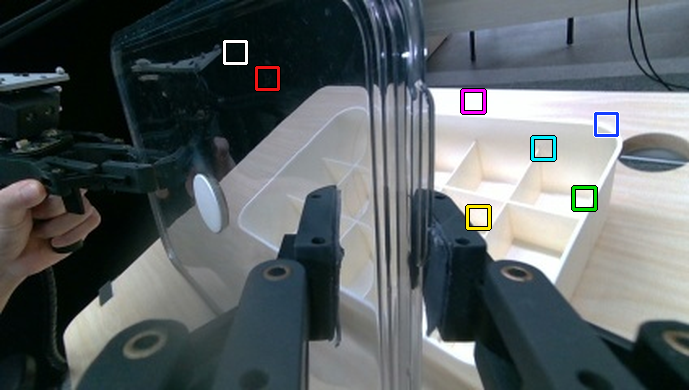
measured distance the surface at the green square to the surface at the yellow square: 8.8 cm.
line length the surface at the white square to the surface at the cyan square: 25.0 cm.
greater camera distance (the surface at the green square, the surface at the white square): The surface at the green square.
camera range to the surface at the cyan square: 29.2 cm.
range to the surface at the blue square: 34.4 cm.
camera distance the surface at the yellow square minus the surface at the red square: 12.5 cm.
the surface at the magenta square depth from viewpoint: 45.9 cm.
